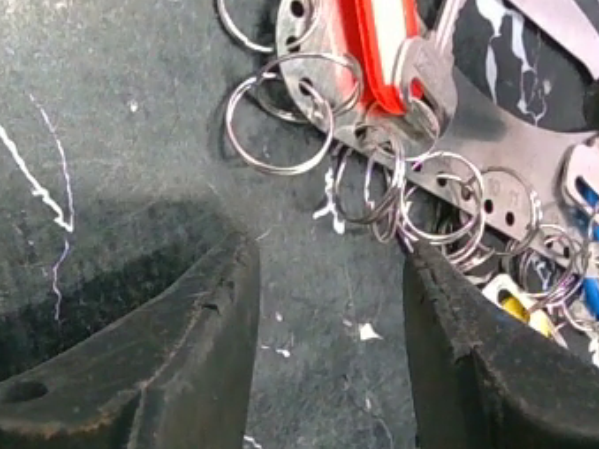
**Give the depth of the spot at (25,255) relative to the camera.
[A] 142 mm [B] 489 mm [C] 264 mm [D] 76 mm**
A

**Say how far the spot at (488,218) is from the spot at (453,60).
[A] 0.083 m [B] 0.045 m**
B

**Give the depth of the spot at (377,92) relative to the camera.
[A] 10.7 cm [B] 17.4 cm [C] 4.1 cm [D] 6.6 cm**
B

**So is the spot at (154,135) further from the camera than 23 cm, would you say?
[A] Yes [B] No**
B

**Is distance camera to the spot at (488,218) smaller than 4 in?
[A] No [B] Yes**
A

